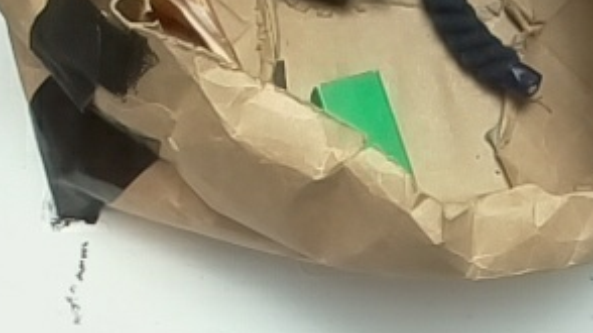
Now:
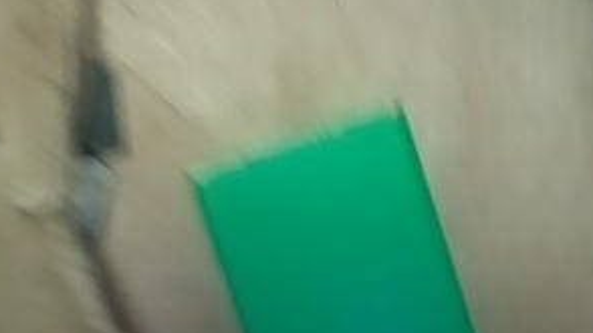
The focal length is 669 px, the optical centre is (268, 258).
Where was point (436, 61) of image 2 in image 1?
[389, 65]
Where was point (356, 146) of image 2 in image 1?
[363, 80]
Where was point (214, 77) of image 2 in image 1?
[316, 67]
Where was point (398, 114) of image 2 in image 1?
[376, 72]
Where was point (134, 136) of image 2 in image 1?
[288, 84]
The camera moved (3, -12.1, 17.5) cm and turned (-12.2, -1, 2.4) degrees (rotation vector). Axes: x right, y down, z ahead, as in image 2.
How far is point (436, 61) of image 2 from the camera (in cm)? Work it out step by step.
Same point in image 1: (389, 65)
Lens distortion: small
With the camera's turn undone = (389, 65) rotated by (12.2, 1, -2.4) degrees = (401, -109)
Shift in y = -109 − 61 = -170 px
Pixels from centre = -109 − 258 = -367 px
Depth = (focal length × move down − pixels from centre × move ahead) / shift = (669 × (-12.1) − (-367) × 17.5) / (-170) = (-8094.9 − (-6422.5)) / (-170) = -1672.4 / (-170) = 9.8 cm
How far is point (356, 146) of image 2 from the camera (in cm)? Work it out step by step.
Same point in image 1: (363, 80)
Lens distortion: small
With the camera's turn undone = (363, 80) rotated by (12.2, 1, -2.4) degrees = (372, -90)
Shift in y = -90 − 146 = -236 px
Pixels from centre = -90 − 258 = -348 px
Depth = (focal length × move down − pixels from centre × move ahead) / shift = (669 × (-12.1) − (-348) × 17.5) / (-236) = (-8094.9 − (-6090)) / (-236) = -2004.9 / (-236) = 8.5 cm
